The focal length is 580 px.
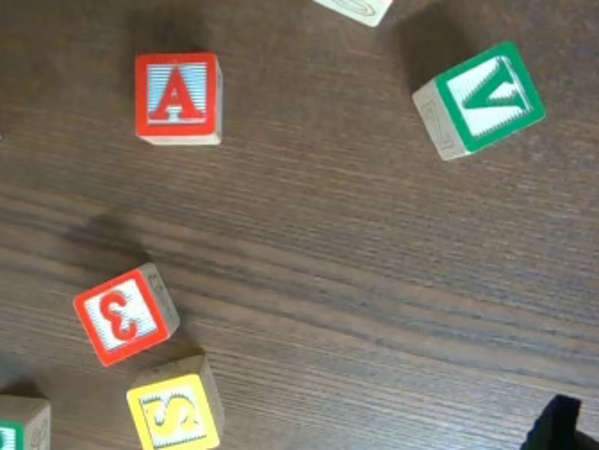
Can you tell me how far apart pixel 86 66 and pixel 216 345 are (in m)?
0.133

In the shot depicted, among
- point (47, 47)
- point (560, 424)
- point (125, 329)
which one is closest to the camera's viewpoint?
point (560, 424)

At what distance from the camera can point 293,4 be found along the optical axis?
9.66 inches

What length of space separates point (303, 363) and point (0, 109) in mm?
173

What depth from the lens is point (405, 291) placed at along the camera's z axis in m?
0.253

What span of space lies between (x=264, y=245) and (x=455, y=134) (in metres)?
0.084

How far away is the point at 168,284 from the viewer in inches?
9.67

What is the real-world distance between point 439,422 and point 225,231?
12.2cm

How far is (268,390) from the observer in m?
0.250

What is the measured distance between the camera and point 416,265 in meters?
0.252

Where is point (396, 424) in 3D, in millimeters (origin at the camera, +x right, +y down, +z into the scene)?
(41, 85, 254)

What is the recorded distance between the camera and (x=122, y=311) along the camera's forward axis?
0.216m

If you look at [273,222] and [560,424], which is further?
[273,222]

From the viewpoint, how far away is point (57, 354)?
244 mm

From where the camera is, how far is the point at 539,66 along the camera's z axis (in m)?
0.253

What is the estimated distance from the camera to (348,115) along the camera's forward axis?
248 millimetres

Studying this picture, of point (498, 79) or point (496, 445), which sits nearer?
point (498, 79)

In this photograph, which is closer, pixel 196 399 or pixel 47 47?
pixel 196 399

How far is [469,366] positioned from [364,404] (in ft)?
0.151

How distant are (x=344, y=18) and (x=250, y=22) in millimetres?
38

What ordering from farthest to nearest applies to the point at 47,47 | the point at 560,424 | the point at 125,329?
1. the point at 47,47
2. the point at 125,329
3. the point at 560,424

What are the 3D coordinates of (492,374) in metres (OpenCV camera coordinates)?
(0.079, 0.062, 0.256)

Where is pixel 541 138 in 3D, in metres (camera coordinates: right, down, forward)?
(0.094, -0.034, 0.254)
